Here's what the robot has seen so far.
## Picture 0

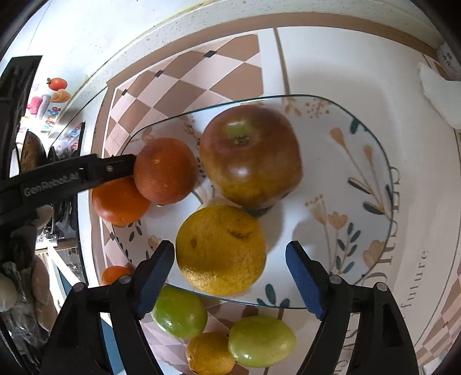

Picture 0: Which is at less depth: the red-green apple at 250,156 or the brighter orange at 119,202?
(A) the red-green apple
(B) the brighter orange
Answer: (A) the red-green apple
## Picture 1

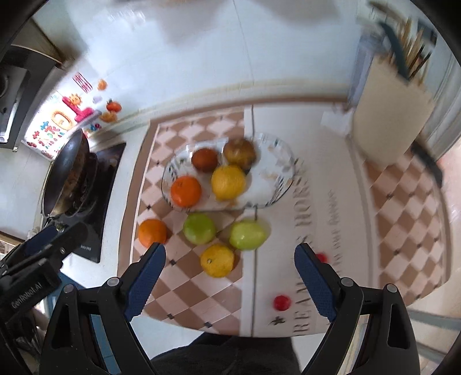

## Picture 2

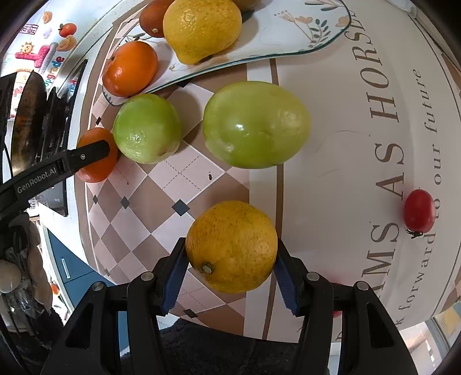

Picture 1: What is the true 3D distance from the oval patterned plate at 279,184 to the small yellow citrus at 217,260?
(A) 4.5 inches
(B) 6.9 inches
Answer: (B) 6.9 inches
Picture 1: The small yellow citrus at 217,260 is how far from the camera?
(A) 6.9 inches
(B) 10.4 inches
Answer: (B) 10.4 inches
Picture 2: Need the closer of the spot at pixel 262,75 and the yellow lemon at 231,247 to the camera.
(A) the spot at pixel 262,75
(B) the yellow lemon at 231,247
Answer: (B) the yellow lemon at 231,247
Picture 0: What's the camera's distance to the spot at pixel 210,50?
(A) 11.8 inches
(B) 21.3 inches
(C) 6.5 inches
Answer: (C) 6.5 inches
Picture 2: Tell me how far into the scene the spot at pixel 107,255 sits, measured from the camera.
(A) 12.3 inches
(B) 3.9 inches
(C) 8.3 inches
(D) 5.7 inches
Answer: (C) 8.3 inches
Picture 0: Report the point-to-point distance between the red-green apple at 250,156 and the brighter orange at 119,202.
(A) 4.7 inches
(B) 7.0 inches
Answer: (A) 4.7 inches
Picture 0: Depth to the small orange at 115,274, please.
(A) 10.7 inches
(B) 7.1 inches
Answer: (B) 7.1 inches
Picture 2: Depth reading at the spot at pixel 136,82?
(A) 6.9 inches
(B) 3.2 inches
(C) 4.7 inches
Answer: (C) 4.7 inches
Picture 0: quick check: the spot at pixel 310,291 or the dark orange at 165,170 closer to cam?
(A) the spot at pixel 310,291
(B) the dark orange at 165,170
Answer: (A) the spot at pixel 310,291
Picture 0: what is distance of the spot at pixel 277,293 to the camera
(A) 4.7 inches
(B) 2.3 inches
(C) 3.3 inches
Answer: (A) 4.7 inches
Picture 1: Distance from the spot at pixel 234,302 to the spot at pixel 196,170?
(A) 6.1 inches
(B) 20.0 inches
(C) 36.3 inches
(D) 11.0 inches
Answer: (D) 11.0 inches
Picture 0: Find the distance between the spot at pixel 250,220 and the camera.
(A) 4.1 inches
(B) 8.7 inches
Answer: (A) 4.1 inches
